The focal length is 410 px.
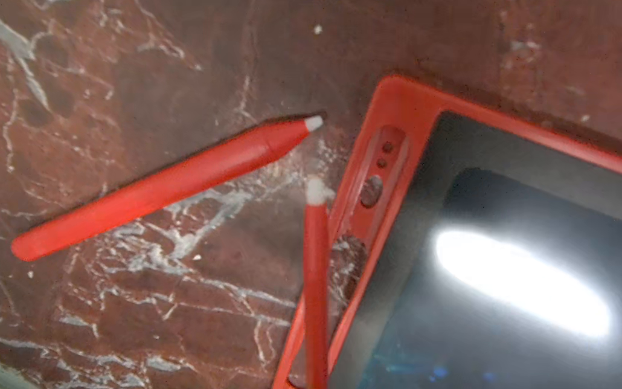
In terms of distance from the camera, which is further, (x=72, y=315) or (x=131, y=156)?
(x=72, y=315)

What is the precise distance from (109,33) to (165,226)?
0.052 metres

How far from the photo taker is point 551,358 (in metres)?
0.109

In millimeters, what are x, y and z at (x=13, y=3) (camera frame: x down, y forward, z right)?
(-47, 106, -77)

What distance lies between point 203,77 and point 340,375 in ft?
0.304

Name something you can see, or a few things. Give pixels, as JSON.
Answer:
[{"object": "stylus", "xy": [316, 296]}]

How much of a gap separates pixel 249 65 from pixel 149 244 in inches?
2.53

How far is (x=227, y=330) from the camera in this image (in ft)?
0.445

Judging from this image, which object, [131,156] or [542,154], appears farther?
[131,156]

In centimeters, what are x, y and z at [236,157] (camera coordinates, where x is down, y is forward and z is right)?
(-0.9, 10.6, -1.9)

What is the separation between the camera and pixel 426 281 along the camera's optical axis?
10.9 centimetres

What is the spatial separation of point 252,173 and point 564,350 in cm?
9.5

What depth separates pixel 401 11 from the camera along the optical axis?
0.087 m

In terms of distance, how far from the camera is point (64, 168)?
0.124 m

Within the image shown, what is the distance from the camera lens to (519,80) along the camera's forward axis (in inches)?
3.42

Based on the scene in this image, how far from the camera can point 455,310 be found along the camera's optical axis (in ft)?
0.361

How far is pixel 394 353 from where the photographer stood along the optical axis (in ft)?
0.395

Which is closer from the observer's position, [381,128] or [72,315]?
[381,128]
